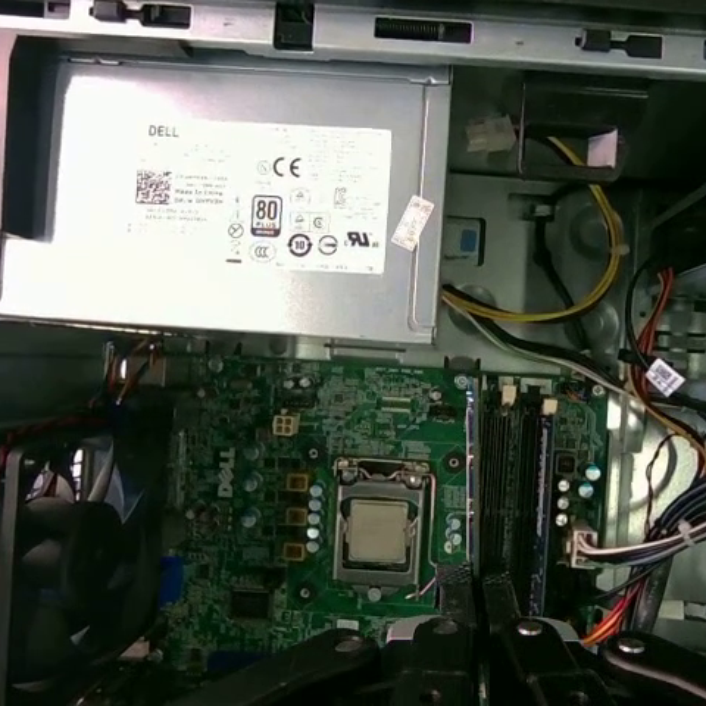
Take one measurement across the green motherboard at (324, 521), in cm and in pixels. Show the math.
Real size ≈ 15.3 cm
Endpoints: (178, 513), (466, 529)
Apparent size = √((466 − 178)² + (529 − 513)²) = 288 px
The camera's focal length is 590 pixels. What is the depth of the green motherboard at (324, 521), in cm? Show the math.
Distance from the camera = focal length × real size / apparent size = 590 × 15.3 / 288 = 31.3 cm
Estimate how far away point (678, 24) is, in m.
0.16
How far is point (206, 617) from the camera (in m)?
0.31
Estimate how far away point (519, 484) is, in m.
0.30
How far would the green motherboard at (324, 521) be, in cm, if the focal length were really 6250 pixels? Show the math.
Distance from the camera = focal length × real size / apparent size = 6250 × 15.3 / 288 = 332.0 cm
